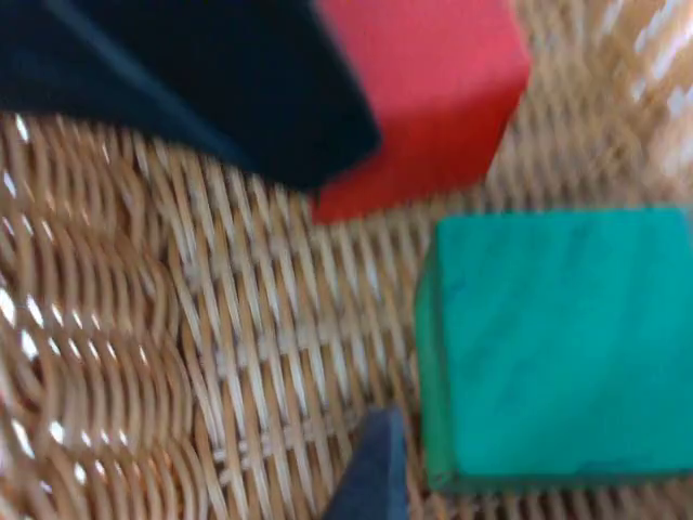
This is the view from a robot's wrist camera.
What's the distance to the red cube near (x=434, y=87) from the camera position?
about 133mm

I wonder if the green cube near (x=551, y=336) is further away from the camera than the spot at (x=64, y=255). (Y/N)
N

Which is further into the scene, the spot at (x=89, y=111) or the spot at (x=119, y=197)?
the spot at (x=119, y=197)

Which sits further from the lens, the spot at (x=603, y=24) or the spot at (x=556, y=237)?
the spot at (x=603, y=24)

I need to know which of the spot at (x=266, y=314) and the spot at (x=301, y=75) is farther from the camera.
the spot at (x=266, y=314)

what is distance between the red cube near (x=434, y=87) and the green cube near (x=551, y=336)
about 54mm

Distance, the spot at (x=266, y=314) to the spot at (x=64, y=255)?
about 52mm

Distance from the spot at (x=89, y=111) to the spot at (x=603, y=24)?
about 157mm

